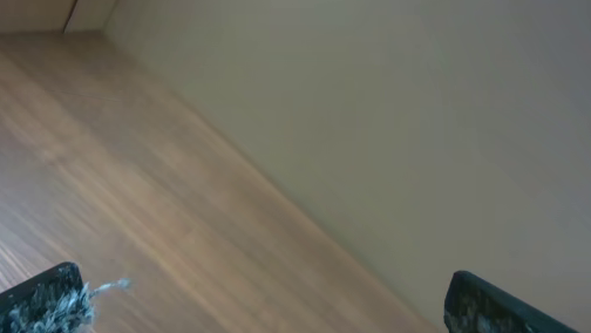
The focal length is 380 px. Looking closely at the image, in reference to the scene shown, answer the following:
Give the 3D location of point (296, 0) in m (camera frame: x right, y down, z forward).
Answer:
(0.000, -0.319, 0.720)

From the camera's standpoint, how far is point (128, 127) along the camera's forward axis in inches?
26.24

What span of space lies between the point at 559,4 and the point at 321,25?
0.388 m

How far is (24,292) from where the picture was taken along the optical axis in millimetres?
71

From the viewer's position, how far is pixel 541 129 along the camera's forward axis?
70.1 cm

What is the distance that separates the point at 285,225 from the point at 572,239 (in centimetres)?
54.9

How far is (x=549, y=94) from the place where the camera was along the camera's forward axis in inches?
26.62

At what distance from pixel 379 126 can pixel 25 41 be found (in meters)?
0.678

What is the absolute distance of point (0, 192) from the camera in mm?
433

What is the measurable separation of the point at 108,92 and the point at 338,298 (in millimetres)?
588

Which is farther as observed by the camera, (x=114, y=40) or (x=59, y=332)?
(x=114, y=40)

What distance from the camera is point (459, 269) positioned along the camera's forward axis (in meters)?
0.841

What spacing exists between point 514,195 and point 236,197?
53.4cm

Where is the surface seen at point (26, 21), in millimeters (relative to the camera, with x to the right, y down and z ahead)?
(-474, -254, 624)

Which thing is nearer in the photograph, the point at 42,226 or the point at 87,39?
the point at 42,226

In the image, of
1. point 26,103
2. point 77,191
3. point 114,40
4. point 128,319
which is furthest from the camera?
point 114,40

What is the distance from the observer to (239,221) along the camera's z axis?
0.700 metres

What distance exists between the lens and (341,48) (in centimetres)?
73.3

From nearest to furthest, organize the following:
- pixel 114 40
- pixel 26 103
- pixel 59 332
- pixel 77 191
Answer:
1. pixel 59 332
2. pixel 77 191
3. pixel 26 103
4. pixel 114 40

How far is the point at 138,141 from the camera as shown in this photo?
662 mm

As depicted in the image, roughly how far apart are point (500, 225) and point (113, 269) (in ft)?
2.327

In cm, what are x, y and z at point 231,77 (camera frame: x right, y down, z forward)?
(-14.0, -19.2, 81.1)

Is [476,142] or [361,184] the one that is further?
[361,184]
